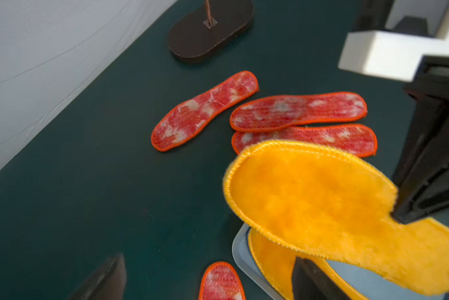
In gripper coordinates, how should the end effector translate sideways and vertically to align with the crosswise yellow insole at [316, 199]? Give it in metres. right: 0.087 m / down: 0.032 m
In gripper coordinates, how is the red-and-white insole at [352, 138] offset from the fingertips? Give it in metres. right: 0.243 m / down: 0.077 m / forward: 0.283 m
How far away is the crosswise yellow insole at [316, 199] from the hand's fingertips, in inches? 4.9 in
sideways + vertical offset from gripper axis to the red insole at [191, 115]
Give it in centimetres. left: 3.5 cm / down: 6.5 cm
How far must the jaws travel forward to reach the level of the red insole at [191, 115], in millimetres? 354 mm
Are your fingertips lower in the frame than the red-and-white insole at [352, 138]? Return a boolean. true
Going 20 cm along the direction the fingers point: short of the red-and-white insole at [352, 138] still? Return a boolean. true
